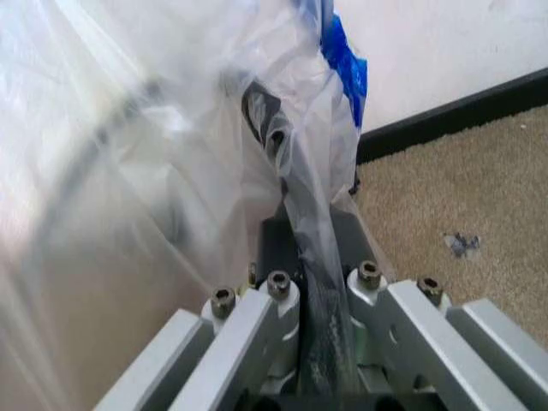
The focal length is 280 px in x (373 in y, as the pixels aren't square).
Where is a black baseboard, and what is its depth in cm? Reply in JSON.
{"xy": [524, 93], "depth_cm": 41.6}
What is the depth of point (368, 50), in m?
0.389
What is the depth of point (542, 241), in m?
0.358
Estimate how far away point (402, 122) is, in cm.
46.0
